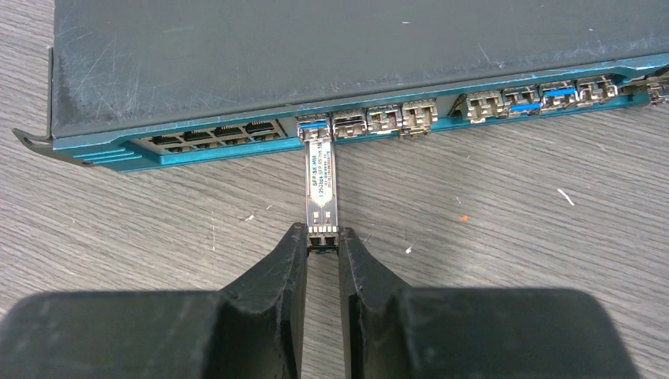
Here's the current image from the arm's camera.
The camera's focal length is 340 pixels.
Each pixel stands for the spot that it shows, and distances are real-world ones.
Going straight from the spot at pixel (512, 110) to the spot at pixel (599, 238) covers 3.0 in.
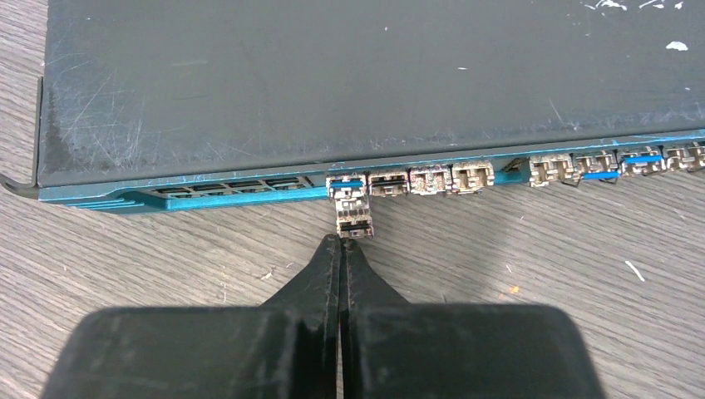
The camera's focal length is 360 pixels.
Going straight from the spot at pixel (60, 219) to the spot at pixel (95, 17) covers 3.7 in.
